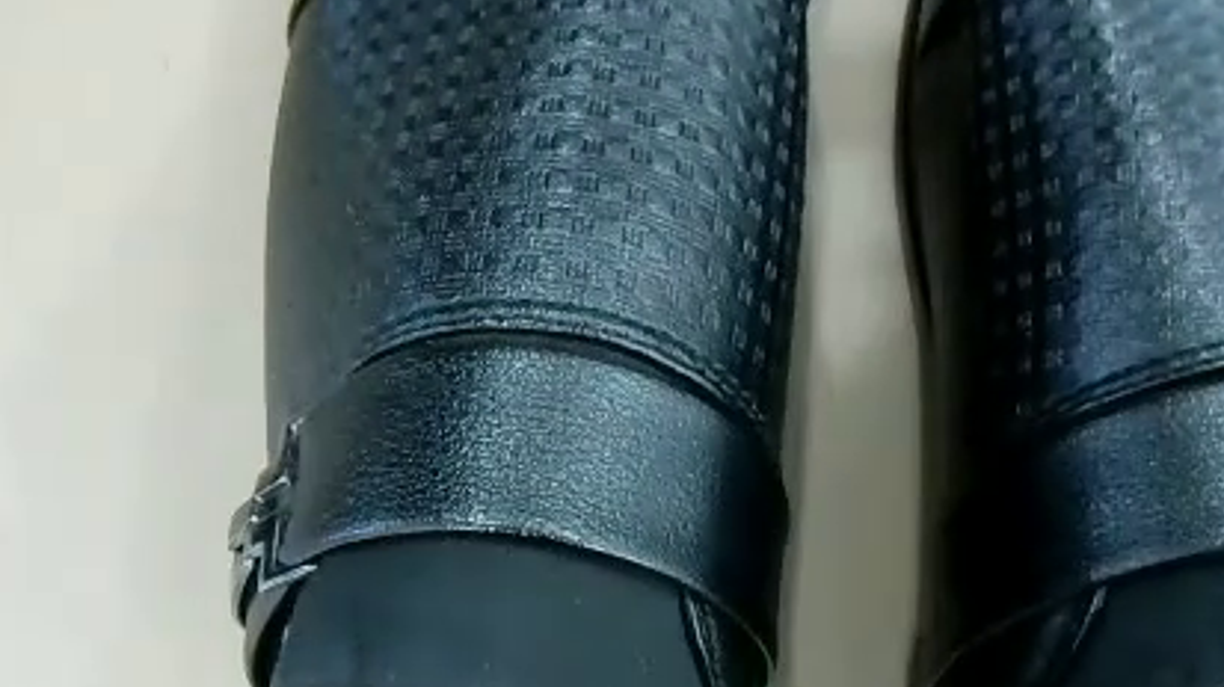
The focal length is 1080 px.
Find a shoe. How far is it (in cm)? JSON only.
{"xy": [511, 531], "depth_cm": 10.9}
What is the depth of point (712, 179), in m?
0.134
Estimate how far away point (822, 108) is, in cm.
18.8
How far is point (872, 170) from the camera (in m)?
0.192
